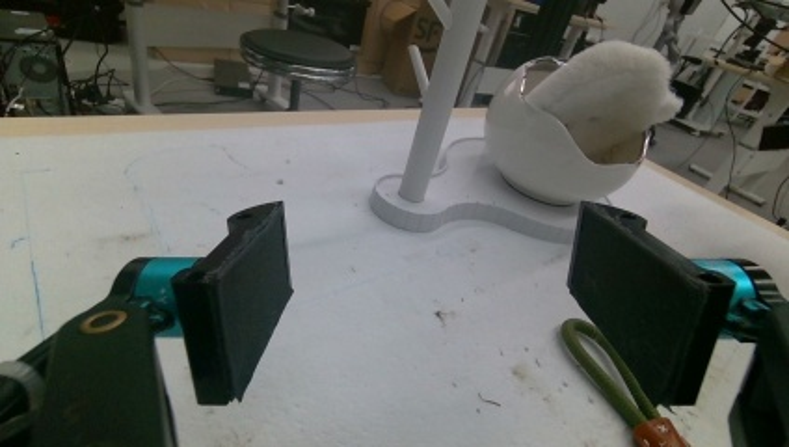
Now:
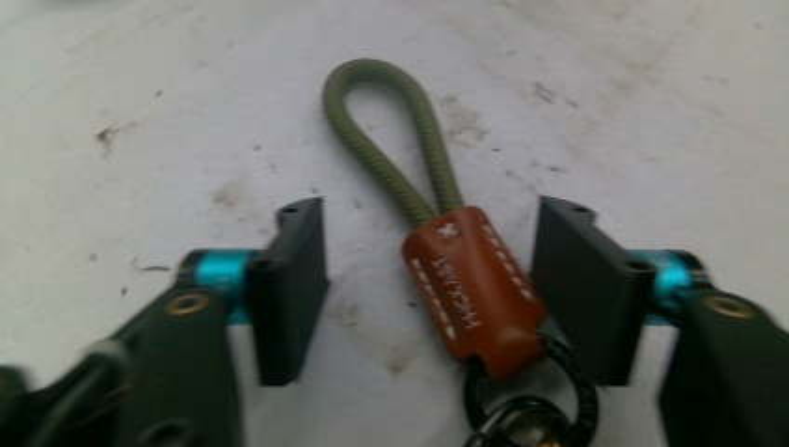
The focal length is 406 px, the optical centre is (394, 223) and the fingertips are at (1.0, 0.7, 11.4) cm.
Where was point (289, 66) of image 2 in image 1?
[529, 307]
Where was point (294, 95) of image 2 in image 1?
[538, 326]
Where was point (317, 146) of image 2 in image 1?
[559, 359]
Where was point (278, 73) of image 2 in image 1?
[524, 309]
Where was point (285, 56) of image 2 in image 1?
[525, 301]
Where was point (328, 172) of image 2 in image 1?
[570, 376]
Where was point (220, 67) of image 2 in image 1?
[492, 296]
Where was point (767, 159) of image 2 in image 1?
out of view
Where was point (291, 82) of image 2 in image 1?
[533, 317]
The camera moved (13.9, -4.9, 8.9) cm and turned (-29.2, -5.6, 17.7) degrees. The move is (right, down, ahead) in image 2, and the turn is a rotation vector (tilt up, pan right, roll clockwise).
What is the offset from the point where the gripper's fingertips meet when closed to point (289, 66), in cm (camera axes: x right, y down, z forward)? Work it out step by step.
Same point in image 1: (529, 307)
Lens distortion: small
Corrected for the turn = (529, 307) rotated by (29.2, 5.6, -17.7) degrees = (571, 39)
Disparity in x = 571 - 289 = 282 px
Pixels from centre = 571 - 394 = 177 px
Depth = (focal length * move right - pixels from centre * move ahead) / disparity = (406 * 13.9 - 177 * 8.9) / 282 = (5643.4 - 1575.3) / 282 = 4068.1 / 282 = 14.4 cm
Right of the camera = (x - centre x) * depth / focal length = (289 - 394) * 14.4 / 406 = -3.7 cm
Down from the camera = (y - centre y) * depth / focal length = (66 - 223) * 14.4 / 406 = -5.6 cm
Offset = (right, down, depth) - fingertips = (-3.7, -5.6, 14.4) - (1.0, 0.7, 11.4) = (-4.7, -6.3, 3.0) cm
Between the fingers? no
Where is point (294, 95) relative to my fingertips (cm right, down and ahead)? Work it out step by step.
Same point in image 1: (538, 326)
Lens distortion: small
Corrected for the turn = (538, 326) rotated by (29.2, 5.6, -17.7) degrees = (583, 57)
Disparity in x = 583 - 294 = 289 px
Pixels from centre = 583 - 394 = 189 px
Depth = (focal length * move right - pixels from centre * move ahead) / disparity = (406 * 13.9 - 189 * 8.9) / 289 = (5643.4 - 1682.1) / 289 = 3961.3 / 289 = 13.7 cm
Right of the camera = (x - centre x) * depth / focal length = (294 - 394) * 13.7 / 406 = -3.4 cm
Down from the camera = (y - centre y) * depth / focal length = (95 - 223) * 13.7 / 406 = -4.3 cm
Offset = (right, down, depth) - fingertips = (-3.4, -4.3, 13.7) - (1.0, 0.7, 11.4) = (-4.4, -5.0, 2.3) cm
Between the fingers? no
